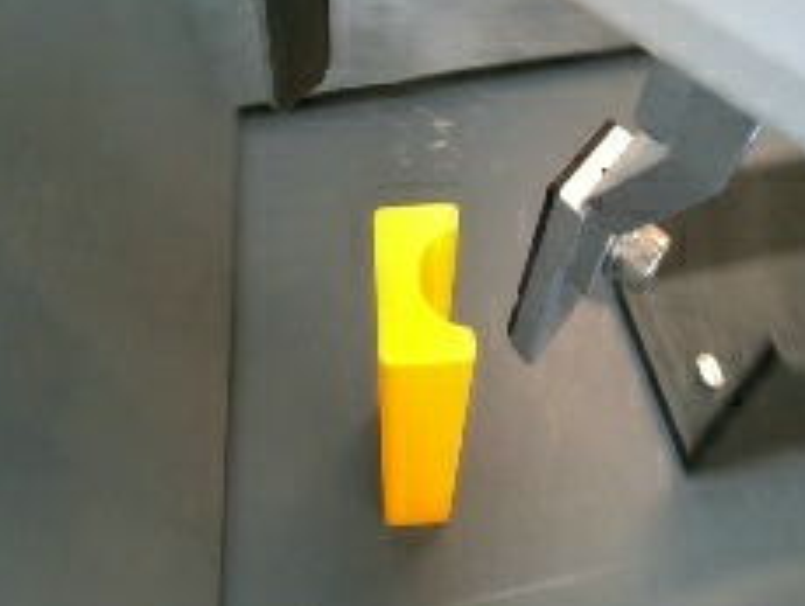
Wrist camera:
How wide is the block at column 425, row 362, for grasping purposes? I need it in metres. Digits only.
0.028
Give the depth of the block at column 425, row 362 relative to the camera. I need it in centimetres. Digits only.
16.2
